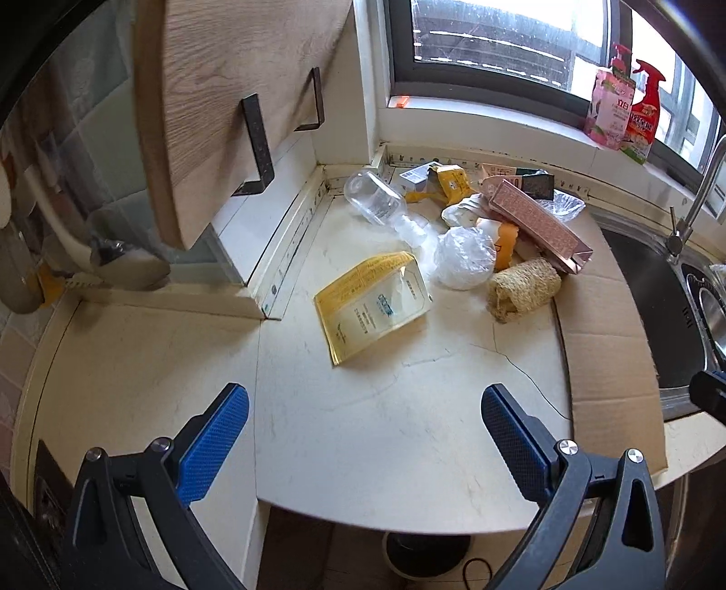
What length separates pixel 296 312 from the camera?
0.30 m

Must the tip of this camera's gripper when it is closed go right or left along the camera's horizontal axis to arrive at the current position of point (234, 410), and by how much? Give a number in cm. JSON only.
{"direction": "left", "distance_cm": 4.9}

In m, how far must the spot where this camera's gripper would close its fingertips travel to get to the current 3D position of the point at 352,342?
0.13

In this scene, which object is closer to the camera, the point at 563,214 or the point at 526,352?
the point at 526,352

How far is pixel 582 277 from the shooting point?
11.15 inches

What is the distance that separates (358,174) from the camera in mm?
349

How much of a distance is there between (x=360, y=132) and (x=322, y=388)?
0.35 m

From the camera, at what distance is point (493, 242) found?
0.901 feet

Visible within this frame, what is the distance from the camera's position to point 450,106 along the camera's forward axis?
39.9 cm

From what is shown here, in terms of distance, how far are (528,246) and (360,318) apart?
0.712ft

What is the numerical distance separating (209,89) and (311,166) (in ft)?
1.03

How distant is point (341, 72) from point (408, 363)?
377mm

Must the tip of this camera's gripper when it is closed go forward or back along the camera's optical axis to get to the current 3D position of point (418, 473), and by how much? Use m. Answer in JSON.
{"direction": "forward", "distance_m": 0.068}

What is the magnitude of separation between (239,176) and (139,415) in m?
0.29

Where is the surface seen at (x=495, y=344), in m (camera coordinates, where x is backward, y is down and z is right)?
(-0.257, 0.037, 0.134)

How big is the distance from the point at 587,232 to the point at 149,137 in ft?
1.74

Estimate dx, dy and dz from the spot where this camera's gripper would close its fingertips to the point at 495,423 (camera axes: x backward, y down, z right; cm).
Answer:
(4.0, 0.9, 5.1)

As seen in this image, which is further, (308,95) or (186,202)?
(308,95)

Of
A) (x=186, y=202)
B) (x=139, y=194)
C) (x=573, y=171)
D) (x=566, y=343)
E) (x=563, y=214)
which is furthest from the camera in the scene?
(x=573, y=171)

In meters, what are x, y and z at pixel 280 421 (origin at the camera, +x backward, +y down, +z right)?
(-0.234, 0.104, -0.074)

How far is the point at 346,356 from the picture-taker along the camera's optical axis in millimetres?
261

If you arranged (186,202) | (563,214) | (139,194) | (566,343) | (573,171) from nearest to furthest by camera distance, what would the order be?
(186,202)
(139,194)
(566,343)
(563,214)
(573,171)

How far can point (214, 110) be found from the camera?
0.377ft

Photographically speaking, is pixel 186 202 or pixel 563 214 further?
pixel 563 214

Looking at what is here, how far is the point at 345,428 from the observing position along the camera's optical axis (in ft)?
0.75

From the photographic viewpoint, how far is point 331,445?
219 millimetres

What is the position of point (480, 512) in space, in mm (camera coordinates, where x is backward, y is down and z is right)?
(-170, 168, 98)
